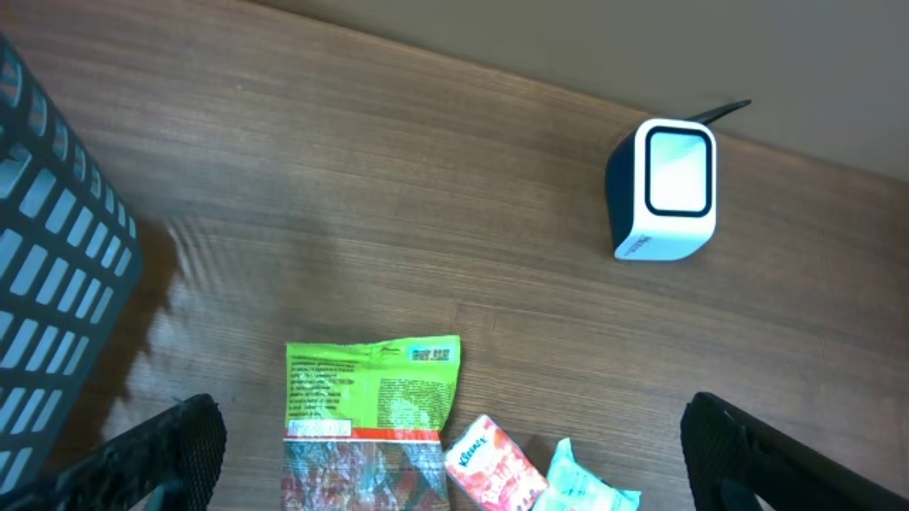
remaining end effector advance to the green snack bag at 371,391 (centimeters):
20.9
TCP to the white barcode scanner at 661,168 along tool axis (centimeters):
35.2
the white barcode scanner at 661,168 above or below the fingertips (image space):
above
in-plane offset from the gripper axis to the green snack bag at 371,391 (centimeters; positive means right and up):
(-6.6, -18.3)
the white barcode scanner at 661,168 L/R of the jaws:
right
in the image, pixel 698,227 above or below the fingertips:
above
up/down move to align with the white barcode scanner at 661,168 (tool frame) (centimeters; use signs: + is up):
-4.3
